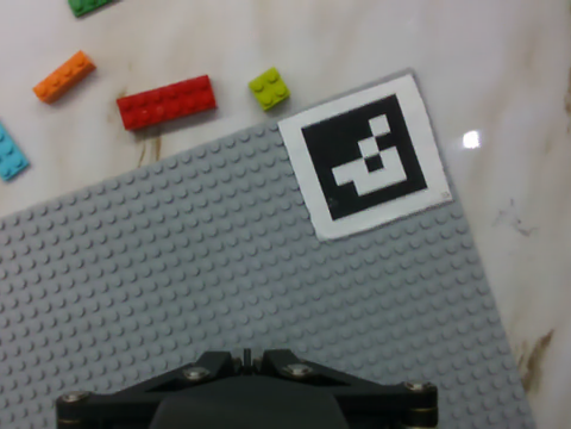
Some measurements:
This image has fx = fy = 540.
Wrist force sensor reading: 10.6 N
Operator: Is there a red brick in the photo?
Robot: Yes, there is a red brick in the photo.
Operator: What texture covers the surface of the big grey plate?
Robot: It is covered in rows of small round raised studs.
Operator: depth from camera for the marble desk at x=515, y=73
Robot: 26 cm
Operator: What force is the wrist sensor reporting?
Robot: 10.6 N
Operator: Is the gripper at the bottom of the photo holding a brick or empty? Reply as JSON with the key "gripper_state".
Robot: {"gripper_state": "empty"}
